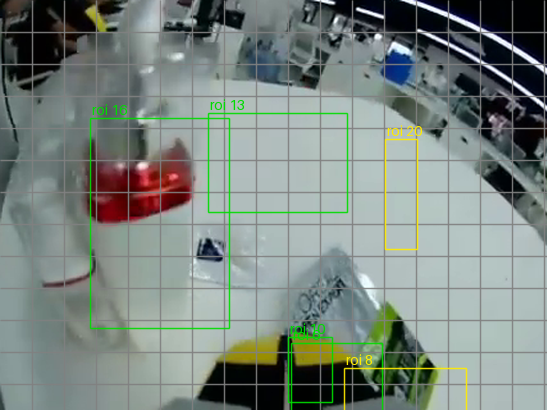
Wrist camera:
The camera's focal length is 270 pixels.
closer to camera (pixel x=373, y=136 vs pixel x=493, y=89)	pixel x=373, y=136
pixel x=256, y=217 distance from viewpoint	27 cm
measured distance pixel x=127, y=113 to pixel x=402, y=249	31 cm
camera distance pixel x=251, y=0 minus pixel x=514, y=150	99 cm
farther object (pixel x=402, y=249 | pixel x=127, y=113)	pixel x=402, y=249
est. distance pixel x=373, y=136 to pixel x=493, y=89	491 cm
